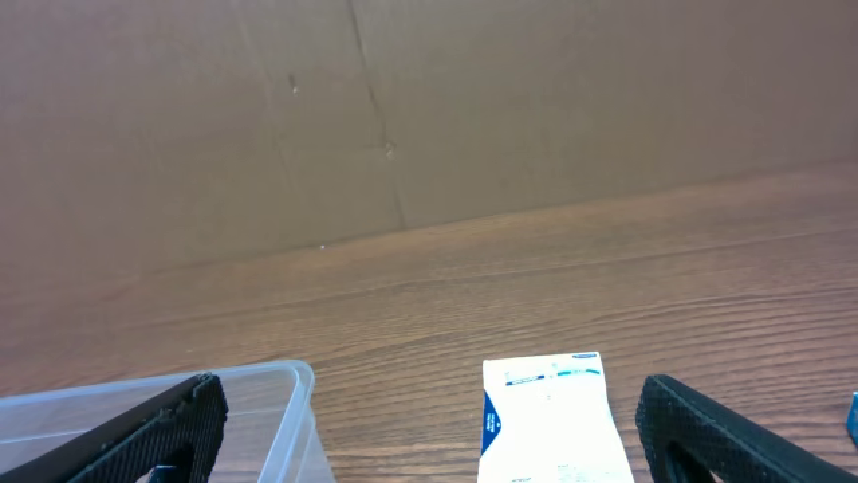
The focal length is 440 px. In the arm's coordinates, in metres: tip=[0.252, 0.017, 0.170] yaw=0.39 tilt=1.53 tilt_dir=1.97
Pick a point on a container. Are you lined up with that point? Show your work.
Container: at (263, 393)
Going straight down, the gripper lands: below the picture
Gap right in the picture ~ -0.121 m
Gap up in the picture ~ 0.123 m
Picture right, in the arm's axes = (cos(yaw), sin(yaw)) = (cos(0.39), sin(0.39)) = (0.925, 0.380)
Picture up, in the arm's axes = (-sin(yaw), cos(yaw)) = (-0.380, 0.925)
Move = gap right * picture right + gap up * picture up = -0.121 * (0.925, 0.380) + 0.123 * (-0.380, 0.925) = (-0.159, 0.068) m
Goal = tip + move = (0.252, 0.017) + (-0.159, 0.068) = (0.093, 0.085) m
Length of the move = sqrt((-0.159)**2 + 0.068**2) = 0.173 m
Lined up (within 0.02 m)? 0.173 >= 0.02, so no
